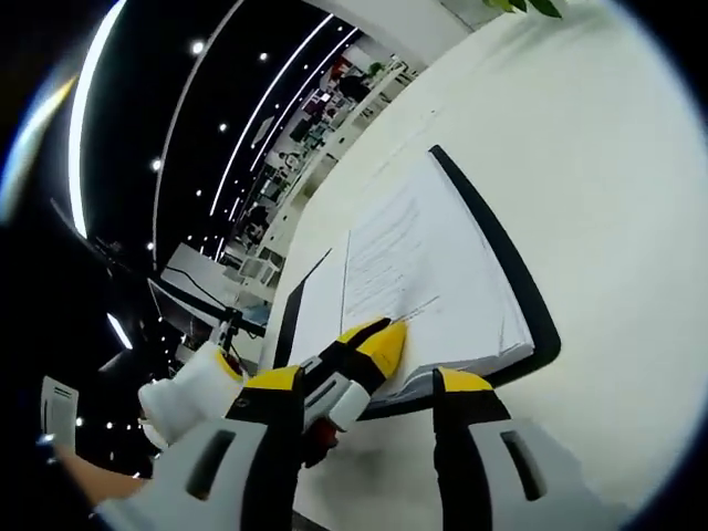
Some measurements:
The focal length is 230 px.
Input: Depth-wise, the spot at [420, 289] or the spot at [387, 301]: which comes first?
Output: The spot at [420, 289]
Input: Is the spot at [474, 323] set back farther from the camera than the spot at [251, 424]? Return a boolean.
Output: True
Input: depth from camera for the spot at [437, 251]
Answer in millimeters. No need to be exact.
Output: 192 mm
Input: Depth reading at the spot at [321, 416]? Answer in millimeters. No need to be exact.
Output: 120 mm
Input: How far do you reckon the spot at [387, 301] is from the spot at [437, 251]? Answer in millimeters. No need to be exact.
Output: 66 mm
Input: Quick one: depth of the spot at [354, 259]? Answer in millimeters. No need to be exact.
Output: 326 mm
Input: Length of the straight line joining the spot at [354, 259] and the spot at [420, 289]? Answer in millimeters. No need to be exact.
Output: 154 mm
